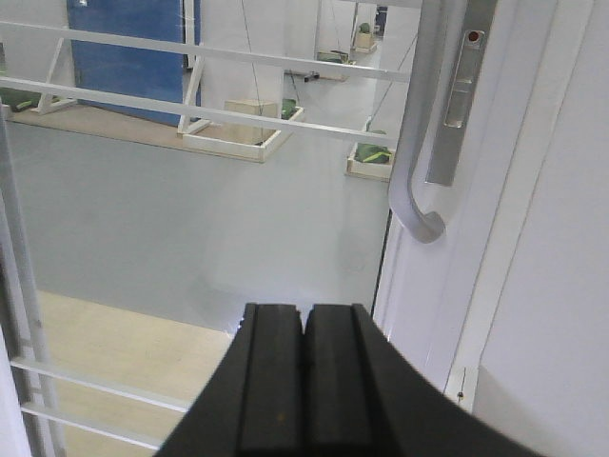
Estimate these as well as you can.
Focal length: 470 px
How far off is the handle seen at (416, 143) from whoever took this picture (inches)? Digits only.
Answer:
17.2
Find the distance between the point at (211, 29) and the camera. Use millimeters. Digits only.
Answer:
489
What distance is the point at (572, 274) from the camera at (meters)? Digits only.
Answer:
0.503
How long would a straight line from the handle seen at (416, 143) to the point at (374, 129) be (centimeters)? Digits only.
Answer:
6.6
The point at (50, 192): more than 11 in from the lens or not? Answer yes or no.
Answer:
Yes
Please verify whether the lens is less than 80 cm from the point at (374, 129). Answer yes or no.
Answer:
Yes
